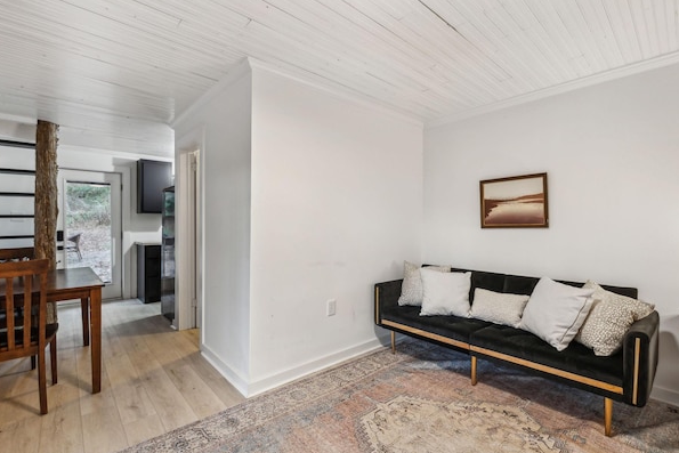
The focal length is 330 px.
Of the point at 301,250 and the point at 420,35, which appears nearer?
the point at 420,35

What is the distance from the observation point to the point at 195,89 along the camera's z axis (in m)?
2.77

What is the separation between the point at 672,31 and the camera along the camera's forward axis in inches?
78.0

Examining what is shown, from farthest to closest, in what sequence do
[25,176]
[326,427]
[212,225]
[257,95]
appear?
1. [25,176]
2. [212,225]
3. [257,95]
4. [326,427]

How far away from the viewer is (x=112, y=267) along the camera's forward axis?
516cm

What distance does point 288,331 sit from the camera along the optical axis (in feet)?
8.34

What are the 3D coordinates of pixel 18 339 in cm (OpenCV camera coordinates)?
(-202, 71, 208)

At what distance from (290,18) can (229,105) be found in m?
0.98

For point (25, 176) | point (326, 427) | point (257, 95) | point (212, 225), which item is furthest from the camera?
point (25, 176)

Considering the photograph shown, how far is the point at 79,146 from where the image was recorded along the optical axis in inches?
186

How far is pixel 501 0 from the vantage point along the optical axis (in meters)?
1.69

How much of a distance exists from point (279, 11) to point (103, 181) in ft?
15.3

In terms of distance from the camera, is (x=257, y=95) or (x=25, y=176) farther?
(x=25, y=176)

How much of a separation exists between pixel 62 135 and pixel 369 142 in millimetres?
3876

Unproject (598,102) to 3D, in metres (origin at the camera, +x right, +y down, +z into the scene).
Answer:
(2.01, -0.96, 2.59)

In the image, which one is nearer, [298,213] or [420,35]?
[420,35]

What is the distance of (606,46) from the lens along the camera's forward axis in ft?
7.05

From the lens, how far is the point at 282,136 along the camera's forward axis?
2477mm

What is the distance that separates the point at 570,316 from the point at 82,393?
337 centimetres

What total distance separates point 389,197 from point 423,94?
1.00 m

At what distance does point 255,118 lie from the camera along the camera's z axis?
2331 millimetres

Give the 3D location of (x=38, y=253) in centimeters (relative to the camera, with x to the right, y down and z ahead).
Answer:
(-318, 29, 348)

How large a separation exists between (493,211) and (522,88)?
3.56 feet
